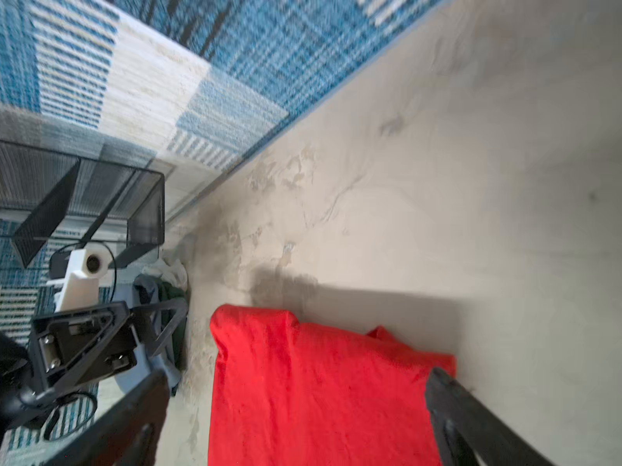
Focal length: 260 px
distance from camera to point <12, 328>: 21.6 inches
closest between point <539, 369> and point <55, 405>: point <539, 369>
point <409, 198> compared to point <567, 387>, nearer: point <567, 387>
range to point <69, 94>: 11.9 inches
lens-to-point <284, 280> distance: 12.0 inches
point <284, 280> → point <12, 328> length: 27.7 inches
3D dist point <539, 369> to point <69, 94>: 19.6 inches
